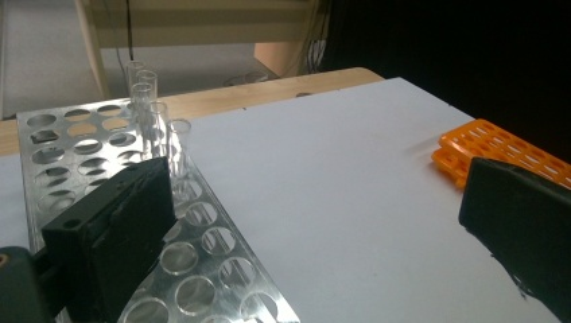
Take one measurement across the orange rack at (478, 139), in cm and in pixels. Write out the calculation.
True size ≈ 14.9 cm
Opposite edges: (434, 152), (548, 154)
Size in the image = √((548 - 434)² + (154 - 152)²) = 114 px
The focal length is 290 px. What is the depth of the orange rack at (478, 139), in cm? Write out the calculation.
Distance = focal length × true size / size in the image = 290 × 14.9 / 114 = 37.9 cm
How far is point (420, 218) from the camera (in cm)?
31.9
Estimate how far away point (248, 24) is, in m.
1.632
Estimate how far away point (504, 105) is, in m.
1.013
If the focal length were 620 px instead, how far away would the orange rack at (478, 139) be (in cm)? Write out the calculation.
Distance = focal length × true size / size in the image = 620 × 14.9 / 114 = 81.0 cm
